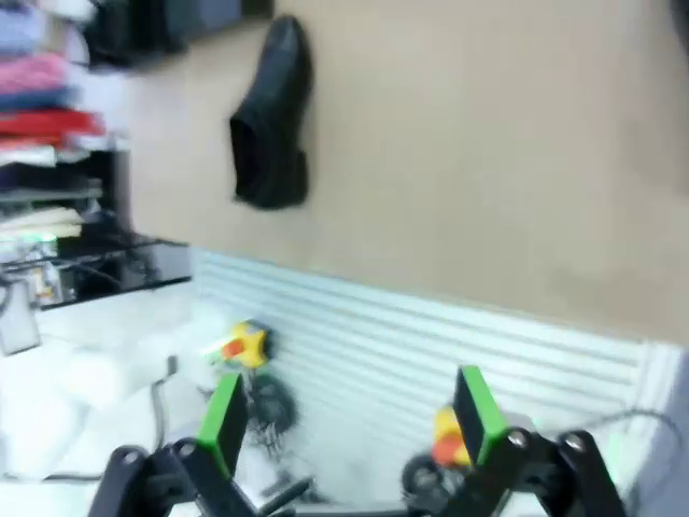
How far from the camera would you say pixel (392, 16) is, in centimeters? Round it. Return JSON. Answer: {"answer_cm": 39}
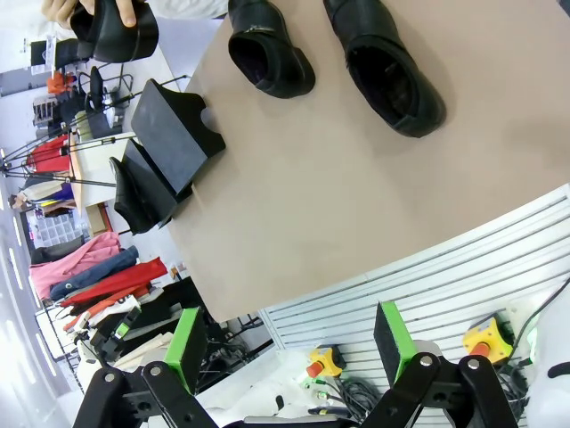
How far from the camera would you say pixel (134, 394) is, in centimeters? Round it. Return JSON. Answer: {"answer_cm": 9}
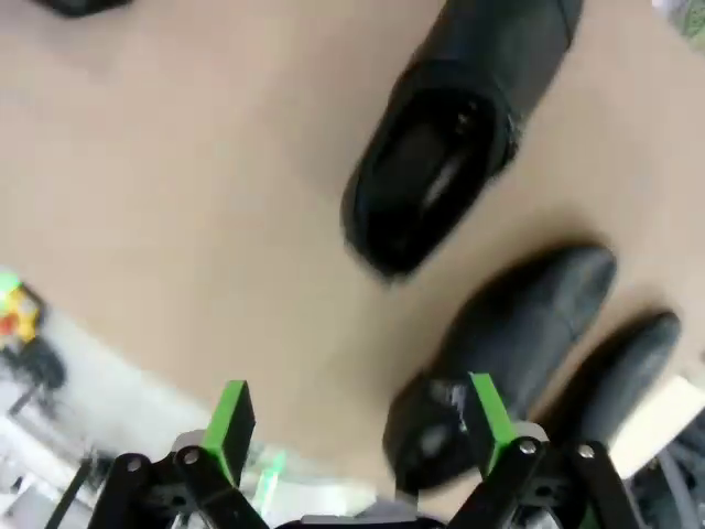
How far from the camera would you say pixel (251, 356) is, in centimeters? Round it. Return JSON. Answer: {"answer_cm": 39}
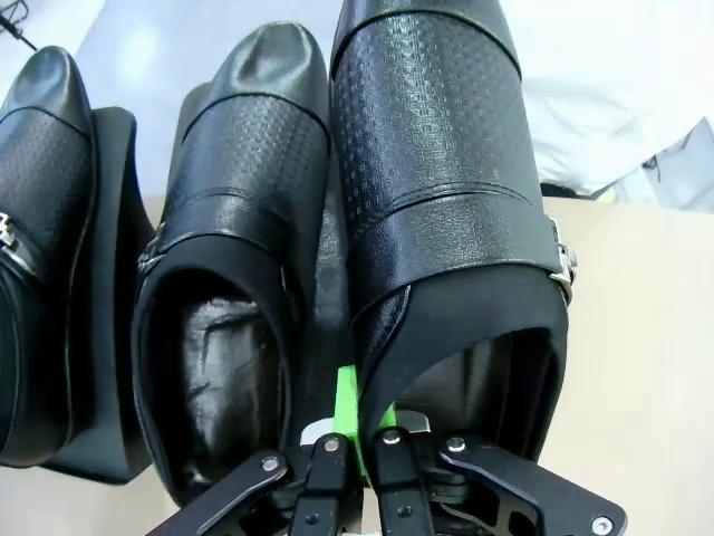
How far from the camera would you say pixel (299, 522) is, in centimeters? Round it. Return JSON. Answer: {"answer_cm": 8}
